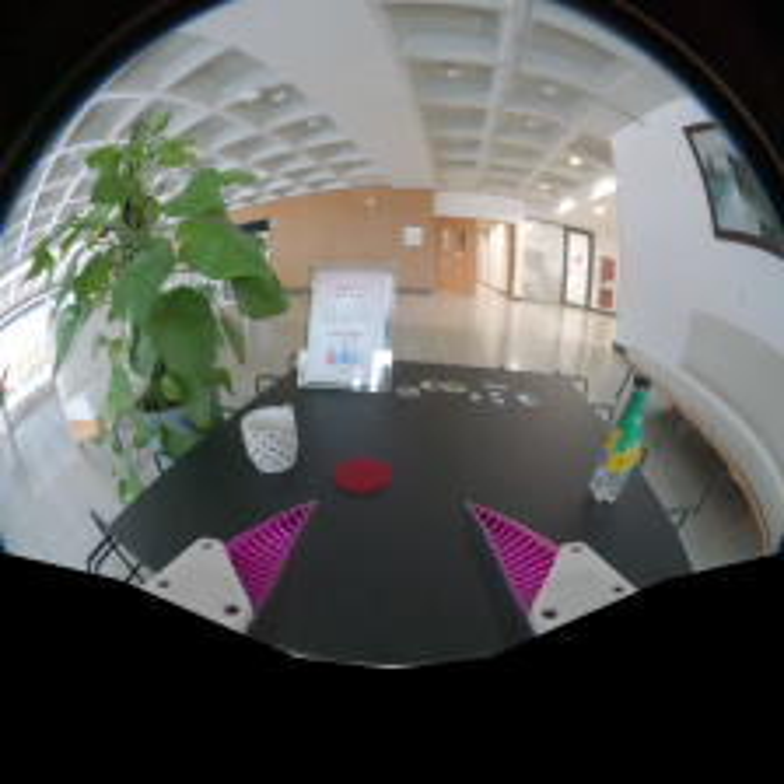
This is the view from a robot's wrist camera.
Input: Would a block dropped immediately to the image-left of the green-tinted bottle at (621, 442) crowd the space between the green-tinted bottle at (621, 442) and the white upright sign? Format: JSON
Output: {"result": "yes"}
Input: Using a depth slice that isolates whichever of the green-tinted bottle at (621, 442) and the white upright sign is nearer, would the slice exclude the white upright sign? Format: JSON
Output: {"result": "yes"}
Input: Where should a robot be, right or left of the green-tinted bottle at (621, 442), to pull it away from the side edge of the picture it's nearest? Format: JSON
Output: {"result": "left"}
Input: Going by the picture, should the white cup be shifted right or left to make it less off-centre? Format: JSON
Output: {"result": "right"}
